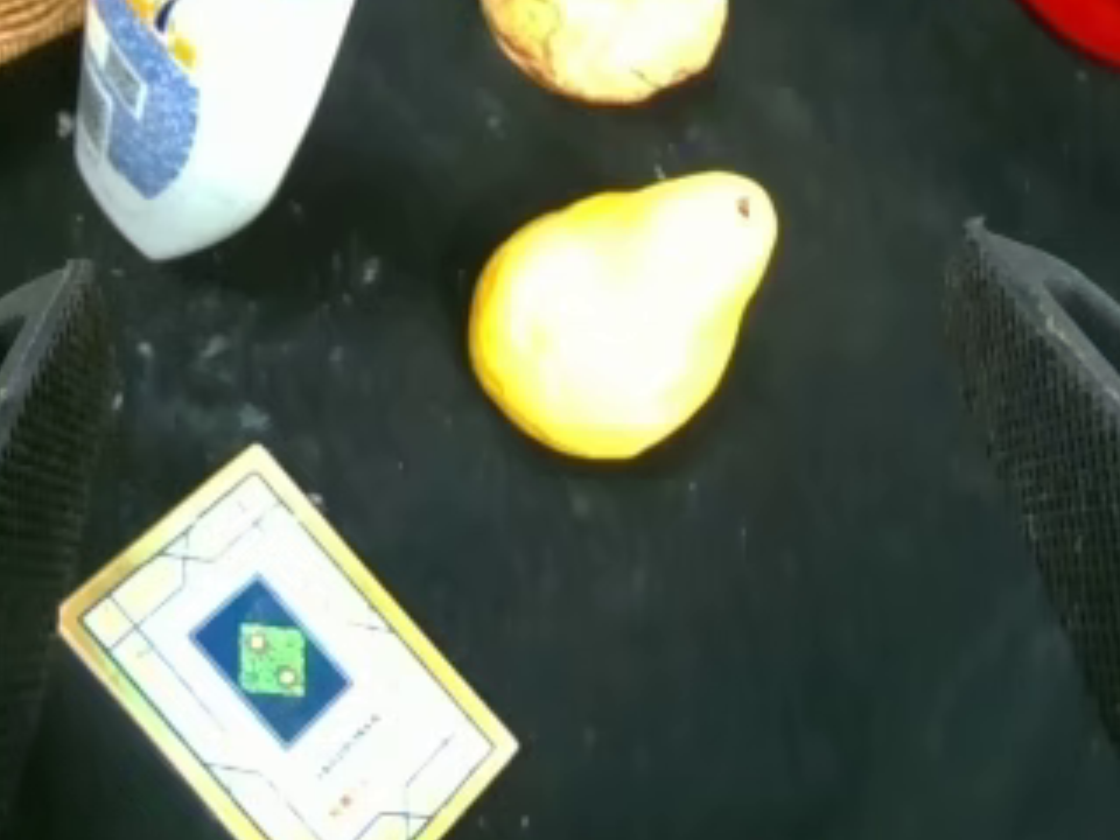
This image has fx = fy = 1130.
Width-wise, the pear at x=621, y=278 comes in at 2.5 in.
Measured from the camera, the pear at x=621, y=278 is 10.9 in away.
